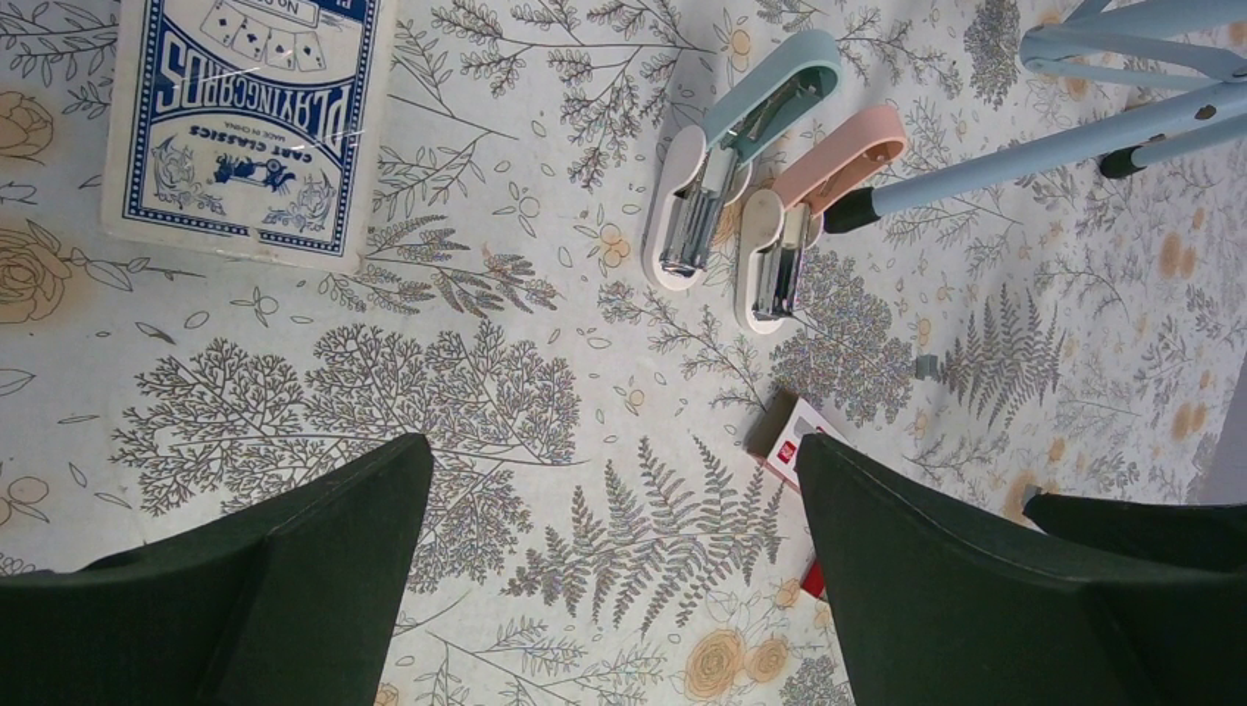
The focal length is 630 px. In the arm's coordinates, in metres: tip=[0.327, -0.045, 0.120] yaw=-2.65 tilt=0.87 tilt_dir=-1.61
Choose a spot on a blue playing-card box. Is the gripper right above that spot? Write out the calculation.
Blue playing-card box: pixel (243, 119)
Going straight down, the gripper lands at: (473, 370)
Error right in the picture: about -0.070 m
Error up in the picture: about 0.081 m
Picture right, in the arm's axes = (cos(yaw), sin(yaw)) = (cos(-2.65), sin(-2.65)) = (-0.882, -0.472)
Picture up, in the arm's axes = (-sin(yaw), cos(yaw)) = (0.472, -0.882)
Move = error right * picture right + error up * picture up = -0.070 * (-0.882, -0.472) + 0.081 * (0.472, -0.882) = (0.100, -0.038) m
New position = tip + move = (0.327, -0.045) + (0.100, -0.038) = (0.427, -0.083) m
Distance to move = sqrt(0.100^2 + (-0.038)^2) = 0.107 m
Lined up (within 0.02 m)? 0.107 >= 0.02, so no
